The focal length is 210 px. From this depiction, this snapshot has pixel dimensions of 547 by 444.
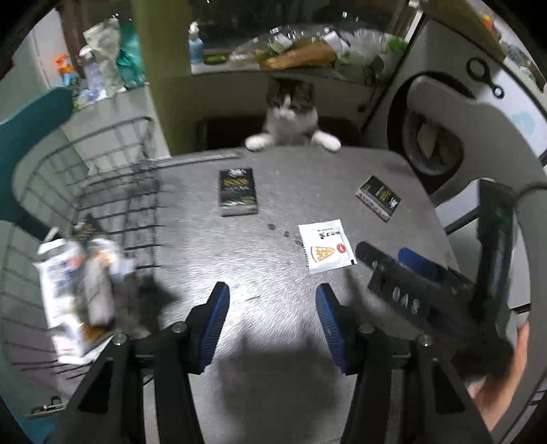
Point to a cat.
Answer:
[291,119]

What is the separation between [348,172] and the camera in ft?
1.014

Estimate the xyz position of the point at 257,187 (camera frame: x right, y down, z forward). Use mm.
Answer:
(-18, -59, 277)

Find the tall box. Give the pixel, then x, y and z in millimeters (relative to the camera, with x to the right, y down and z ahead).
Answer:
[237, 191], at (-41, -49, 249)

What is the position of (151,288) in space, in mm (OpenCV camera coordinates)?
(-142, 67, 211)

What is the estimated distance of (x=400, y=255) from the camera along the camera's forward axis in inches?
7.77

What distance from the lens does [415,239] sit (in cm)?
27.8

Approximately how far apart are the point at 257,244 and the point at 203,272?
0.235 feet

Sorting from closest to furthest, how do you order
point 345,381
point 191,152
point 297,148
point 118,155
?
point 345,381 → point 297,148 → point 191,152 → point 118,155

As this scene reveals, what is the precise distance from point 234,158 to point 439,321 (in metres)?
0.302

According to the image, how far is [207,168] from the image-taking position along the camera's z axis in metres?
0.281

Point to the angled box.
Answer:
(377, 198)

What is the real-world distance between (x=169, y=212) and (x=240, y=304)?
0.148 metres

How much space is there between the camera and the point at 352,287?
238 mm

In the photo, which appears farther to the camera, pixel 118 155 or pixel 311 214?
pixel 118 155

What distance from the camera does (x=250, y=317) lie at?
21.4 cm

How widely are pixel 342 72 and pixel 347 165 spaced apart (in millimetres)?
603

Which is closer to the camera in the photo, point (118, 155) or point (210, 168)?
point (210, 168)

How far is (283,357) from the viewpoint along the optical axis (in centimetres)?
20.0

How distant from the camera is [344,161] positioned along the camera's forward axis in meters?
0.318

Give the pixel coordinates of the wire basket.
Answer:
(113,191)
